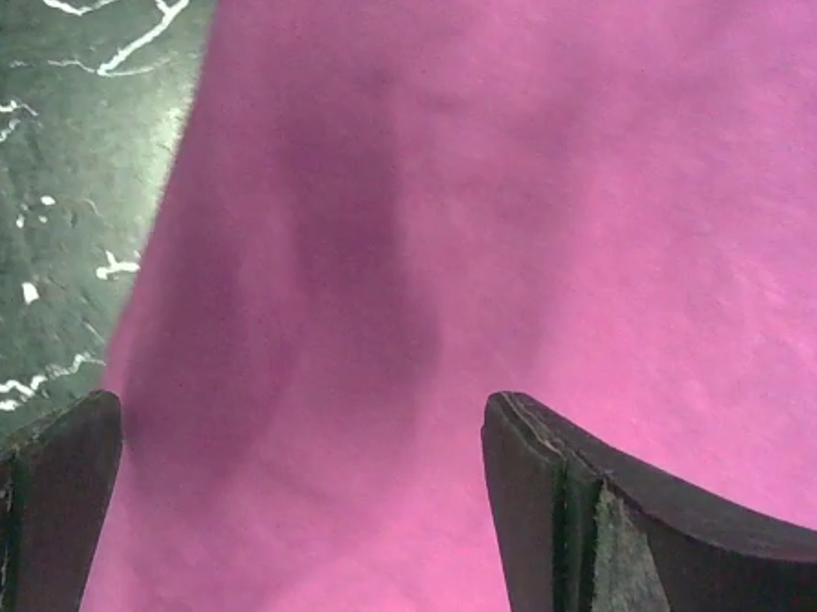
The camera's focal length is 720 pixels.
lateral correction for the large purple cloth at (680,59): Right.
the large purple cloth observed depth: 164 mm.
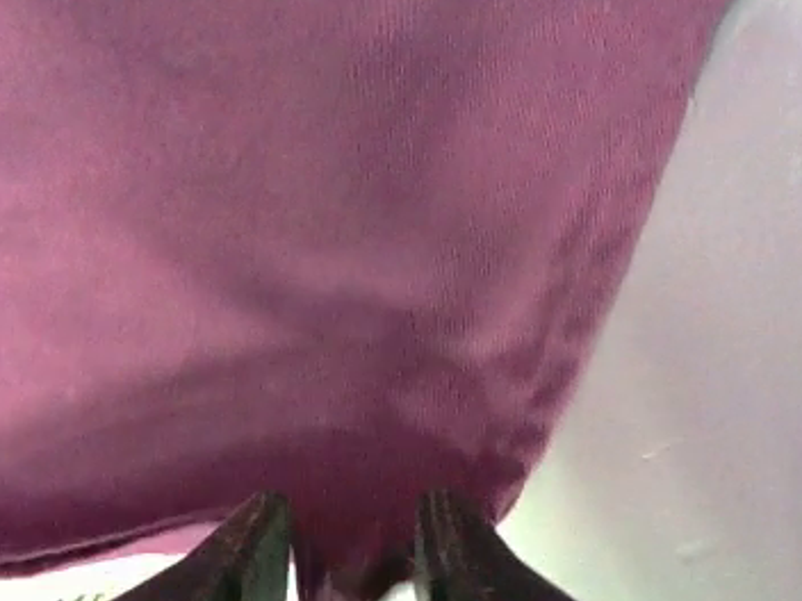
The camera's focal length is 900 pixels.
lateral correction for the large purple cloth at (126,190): Left.
the large purple cloth observed depth: 125 mm.
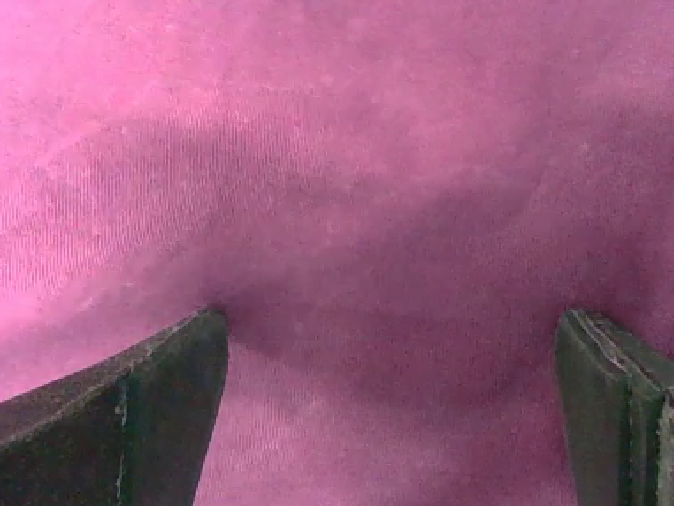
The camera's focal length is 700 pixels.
the large purple cloth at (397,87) observed depth: 138 mm.
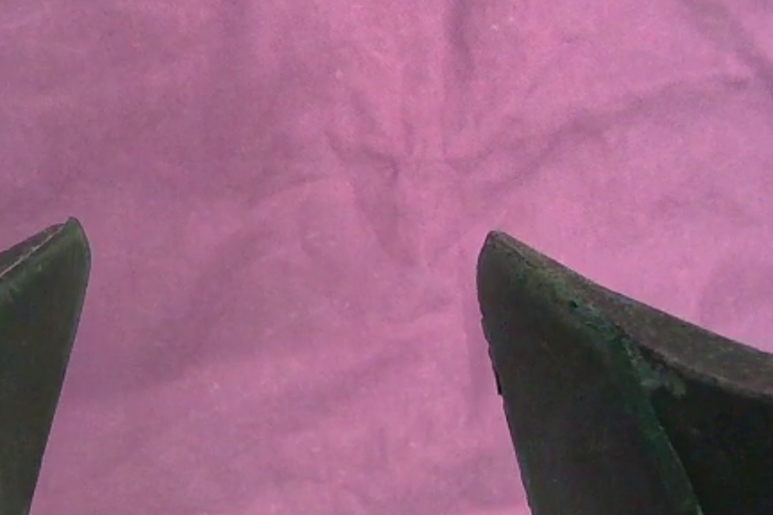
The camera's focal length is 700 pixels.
the large purple cloth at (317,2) observed depth: 198 mm.
